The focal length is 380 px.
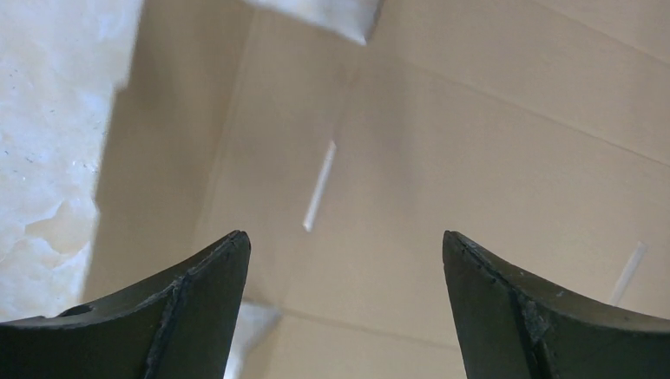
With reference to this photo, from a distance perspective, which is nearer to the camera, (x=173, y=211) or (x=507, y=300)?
(x=507, y=300)

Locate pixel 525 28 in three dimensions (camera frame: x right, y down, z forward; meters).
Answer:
(0.121, -0.102, 0.234)

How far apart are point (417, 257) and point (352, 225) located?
2.07 inches

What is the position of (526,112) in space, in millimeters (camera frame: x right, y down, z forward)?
(128, -52, 246)

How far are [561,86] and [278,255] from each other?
0.220 m

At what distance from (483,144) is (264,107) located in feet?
0.475

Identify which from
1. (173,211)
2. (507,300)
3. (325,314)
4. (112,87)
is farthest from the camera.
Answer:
(325,314)

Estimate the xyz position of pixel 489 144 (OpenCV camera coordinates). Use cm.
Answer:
(10.3, -3.0, 24.8)

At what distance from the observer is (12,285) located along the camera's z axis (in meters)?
0.231

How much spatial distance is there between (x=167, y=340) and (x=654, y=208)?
0.344 m

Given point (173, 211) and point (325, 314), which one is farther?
point (325, 314)

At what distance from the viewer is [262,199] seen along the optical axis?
0.782 feet

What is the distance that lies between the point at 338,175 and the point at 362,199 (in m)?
0.023

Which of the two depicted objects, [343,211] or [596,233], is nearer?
[343,211]

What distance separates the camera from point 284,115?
228 millimetres

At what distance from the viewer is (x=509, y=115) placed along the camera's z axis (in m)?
0.245

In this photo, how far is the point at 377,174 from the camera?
244 mm

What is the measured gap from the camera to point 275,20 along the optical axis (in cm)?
21.5

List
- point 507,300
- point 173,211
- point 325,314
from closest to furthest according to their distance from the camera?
point 507,300
point 173,211
point 325,314

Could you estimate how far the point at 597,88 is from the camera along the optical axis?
0.249 metres

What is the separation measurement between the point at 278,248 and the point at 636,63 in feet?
0.898

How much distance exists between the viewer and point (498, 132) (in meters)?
0.247

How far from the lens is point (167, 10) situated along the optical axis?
20.7cm
